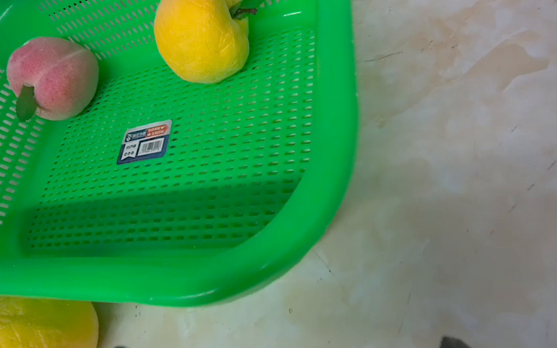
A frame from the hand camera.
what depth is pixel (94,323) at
Approx. 0.242 m
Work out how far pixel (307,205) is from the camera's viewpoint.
Approx. 0.122 m
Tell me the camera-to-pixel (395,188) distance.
Approx. 0.208 m
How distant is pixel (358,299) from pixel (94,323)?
Approx. 0.179 m
